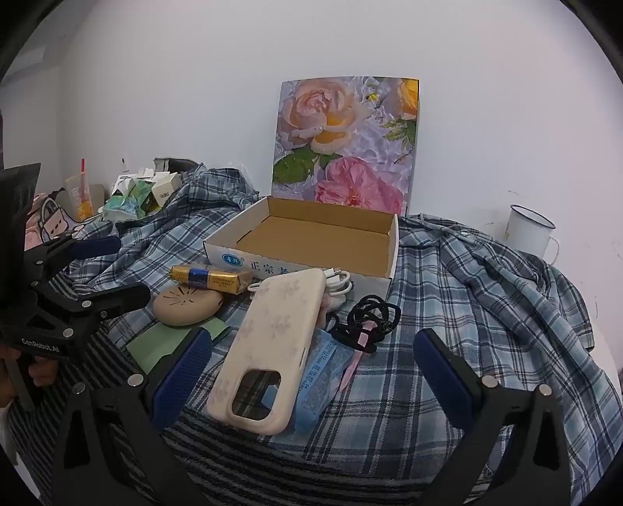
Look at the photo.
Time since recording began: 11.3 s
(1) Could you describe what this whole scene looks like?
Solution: A plaid cloth in blue, black and white is draped over a surface against a plain white wall, with an assortment of small items piled on it. Black gripper jaws with blue pads reach in from the edges, and a floral picture and a white mug stand toward the back.
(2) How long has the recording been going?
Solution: 11.3 s
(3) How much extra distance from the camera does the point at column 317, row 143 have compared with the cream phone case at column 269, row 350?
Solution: 11.1 in.
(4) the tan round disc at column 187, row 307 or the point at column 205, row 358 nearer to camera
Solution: The point at column 205, row 358.
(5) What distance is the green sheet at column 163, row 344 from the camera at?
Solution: 7.1 in.
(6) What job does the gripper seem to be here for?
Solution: It seems to be there to pick up the small items, perhaps to put them in the open box.
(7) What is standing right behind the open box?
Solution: A picture of flowers
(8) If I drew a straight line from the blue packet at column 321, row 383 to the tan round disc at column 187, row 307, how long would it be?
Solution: 5.6 in.
